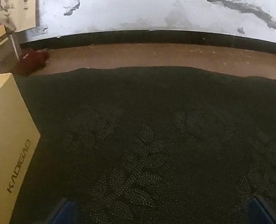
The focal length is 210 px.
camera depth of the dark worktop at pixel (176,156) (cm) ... 24.8
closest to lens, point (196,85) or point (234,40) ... point (196,85)
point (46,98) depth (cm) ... 35.2
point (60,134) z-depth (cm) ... 28.7
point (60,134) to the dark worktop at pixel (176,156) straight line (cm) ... 16.3
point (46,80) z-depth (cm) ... 39.6
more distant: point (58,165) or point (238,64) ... point (238,64)
